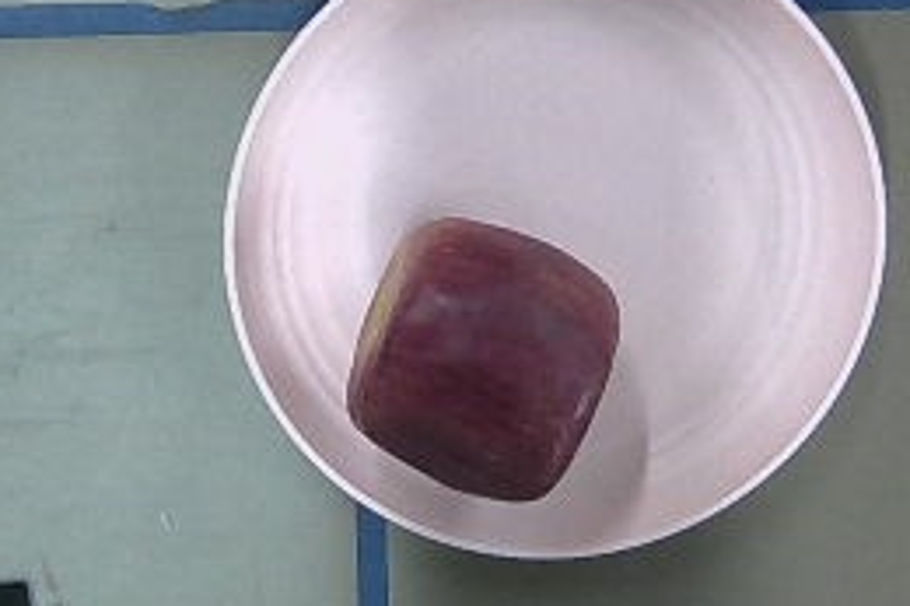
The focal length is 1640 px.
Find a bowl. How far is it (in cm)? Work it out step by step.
Pixel: (582, 78)
Edges: (225, 232), (883, 232)
Span in the image = 883 - 225 = 658 px
Physical span ≈ 19.6 cm
Distance = focal length · physical span / span in the image = 1640 · 19.6 / 658 = 48.9 cm
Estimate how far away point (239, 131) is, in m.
0.502
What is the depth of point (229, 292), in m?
0.480
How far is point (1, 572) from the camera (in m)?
0.529
